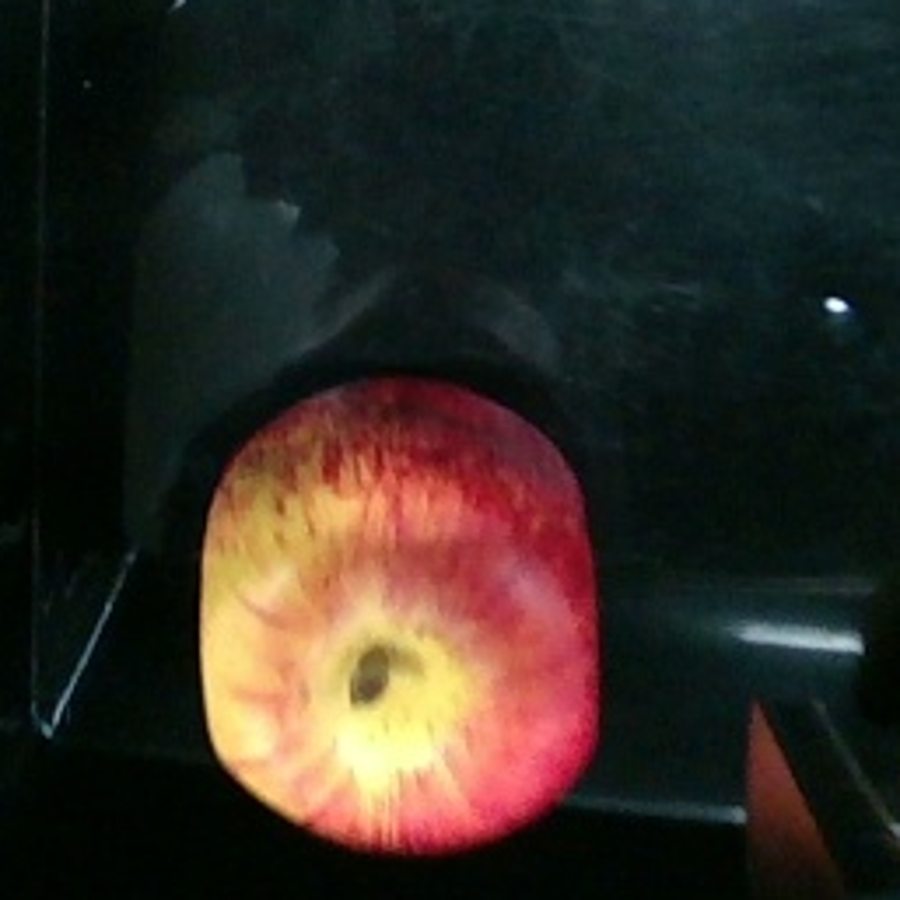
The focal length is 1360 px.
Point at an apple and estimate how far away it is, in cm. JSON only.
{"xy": [400, 618], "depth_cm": 20.1}
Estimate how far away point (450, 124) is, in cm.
24.6
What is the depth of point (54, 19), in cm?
24.4
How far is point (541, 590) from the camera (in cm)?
20.3
